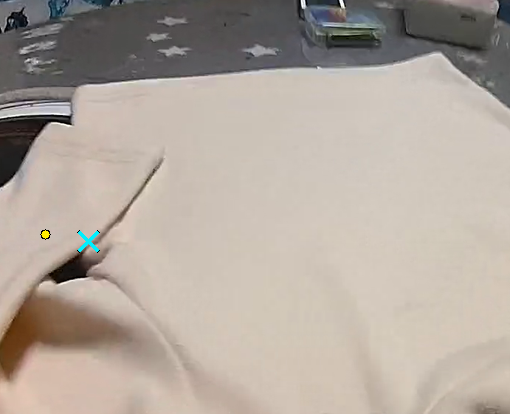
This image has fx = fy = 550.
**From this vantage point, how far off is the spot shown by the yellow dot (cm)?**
23.1

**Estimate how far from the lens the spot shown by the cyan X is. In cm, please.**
23.3

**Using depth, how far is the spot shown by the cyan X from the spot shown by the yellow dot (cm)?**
2.0

